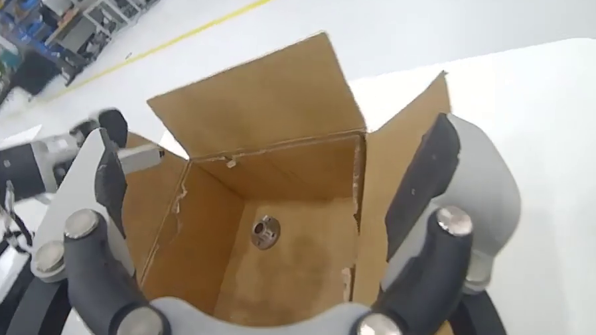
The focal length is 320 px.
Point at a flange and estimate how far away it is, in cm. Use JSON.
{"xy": [263, 233], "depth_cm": 53.5}
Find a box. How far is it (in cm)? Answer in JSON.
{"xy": [253, 100], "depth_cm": 37.2}
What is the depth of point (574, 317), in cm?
27.3
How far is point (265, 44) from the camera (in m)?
2.224
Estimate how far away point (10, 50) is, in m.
5.123
